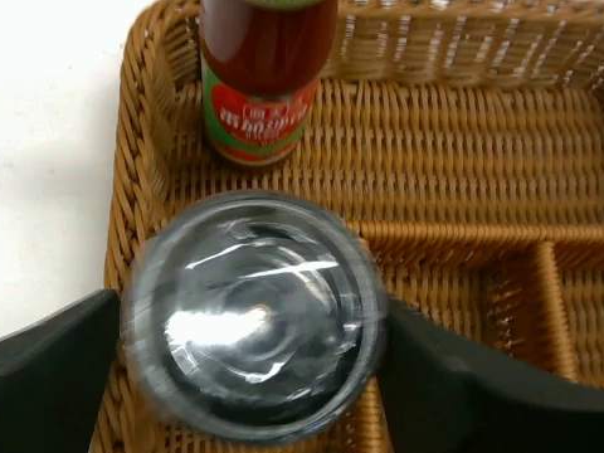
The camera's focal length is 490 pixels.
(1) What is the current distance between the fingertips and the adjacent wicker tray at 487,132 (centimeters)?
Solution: About 21.2 cm.
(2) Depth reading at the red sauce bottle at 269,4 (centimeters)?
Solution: Looks like 15.0 cm.
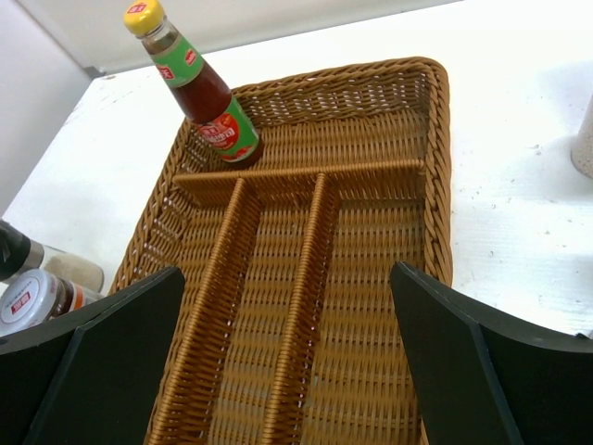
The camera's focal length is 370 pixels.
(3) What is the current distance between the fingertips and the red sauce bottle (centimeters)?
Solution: About 25.6 cm.
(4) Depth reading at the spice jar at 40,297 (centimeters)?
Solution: Looks like 31.9 cm.
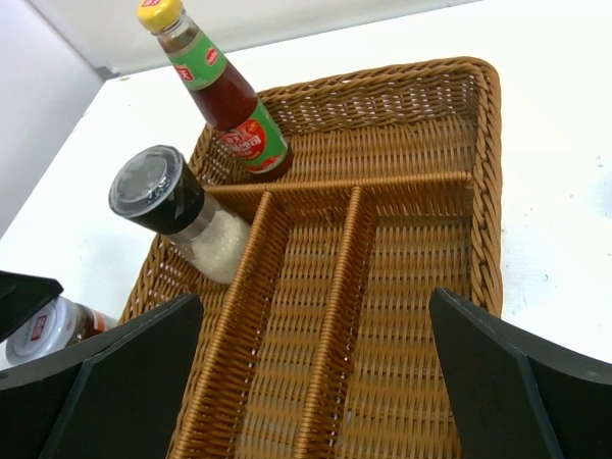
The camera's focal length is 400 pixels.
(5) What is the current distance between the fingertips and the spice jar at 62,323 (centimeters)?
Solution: About 27.5 cm.
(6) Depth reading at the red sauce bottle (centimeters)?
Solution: Looks like 34.7 cm.
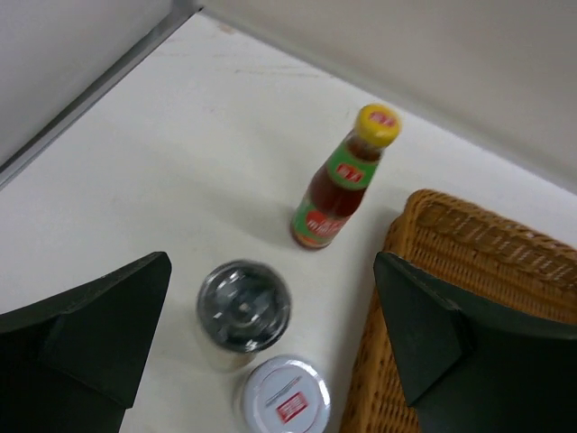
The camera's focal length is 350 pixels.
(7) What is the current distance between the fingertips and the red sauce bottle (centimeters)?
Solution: About 16.9 cm.
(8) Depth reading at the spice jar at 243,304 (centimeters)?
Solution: Looks like 22.9 cm.
